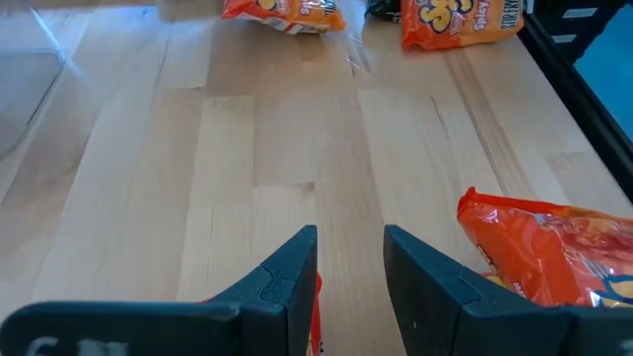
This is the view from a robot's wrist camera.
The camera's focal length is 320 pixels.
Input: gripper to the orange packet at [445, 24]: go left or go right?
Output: right
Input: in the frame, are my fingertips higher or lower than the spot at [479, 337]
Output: higher
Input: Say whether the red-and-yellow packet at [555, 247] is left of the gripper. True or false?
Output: false
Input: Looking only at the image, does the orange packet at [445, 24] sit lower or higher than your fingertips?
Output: higher
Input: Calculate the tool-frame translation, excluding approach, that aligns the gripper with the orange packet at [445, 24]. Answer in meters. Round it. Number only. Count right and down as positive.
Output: (0.11, -0.09)
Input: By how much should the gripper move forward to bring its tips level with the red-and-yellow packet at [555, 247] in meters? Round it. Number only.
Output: 0.02
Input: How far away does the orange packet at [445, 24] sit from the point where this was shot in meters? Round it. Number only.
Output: 0.31
